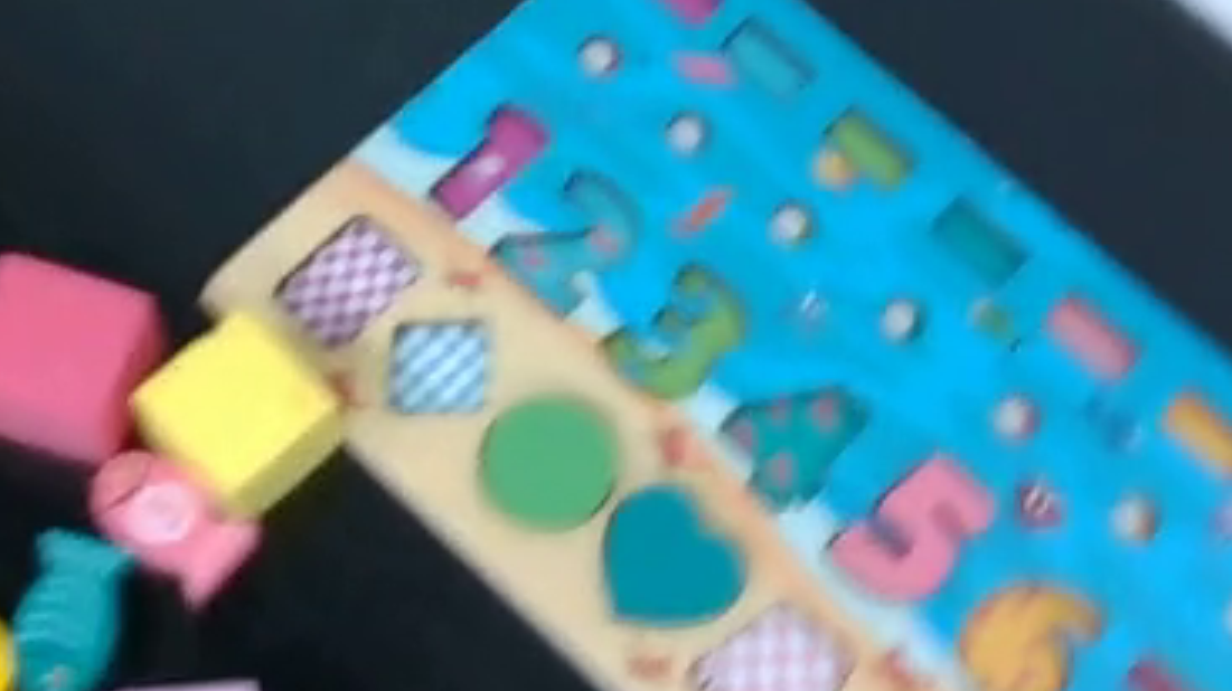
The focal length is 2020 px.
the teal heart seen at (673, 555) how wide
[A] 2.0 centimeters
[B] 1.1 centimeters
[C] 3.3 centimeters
C
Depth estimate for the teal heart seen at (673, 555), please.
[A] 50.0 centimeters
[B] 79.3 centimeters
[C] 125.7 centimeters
A
